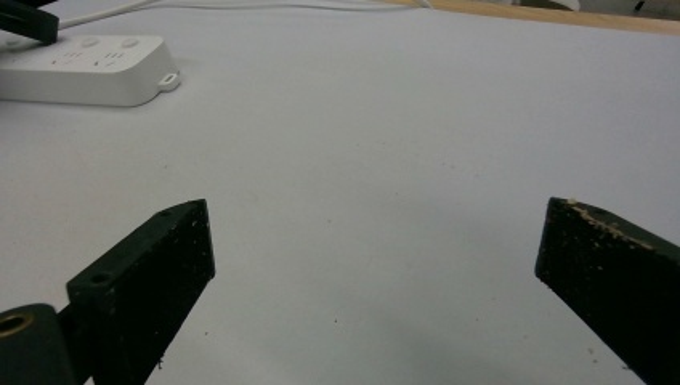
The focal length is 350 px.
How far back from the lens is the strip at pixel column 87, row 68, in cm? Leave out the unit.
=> 27.5
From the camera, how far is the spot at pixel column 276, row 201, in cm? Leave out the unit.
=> 20.1
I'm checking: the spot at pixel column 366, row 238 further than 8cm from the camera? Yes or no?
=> Yes
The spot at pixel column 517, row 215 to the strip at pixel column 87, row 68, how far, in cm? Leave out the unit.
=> 32.7
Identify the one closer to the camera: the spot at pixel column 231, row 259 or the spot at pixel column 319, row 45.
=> spot at pixel column 231, row 259
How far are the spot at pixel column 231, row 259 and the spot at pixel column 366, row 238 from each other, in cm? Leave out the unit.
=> 6.9
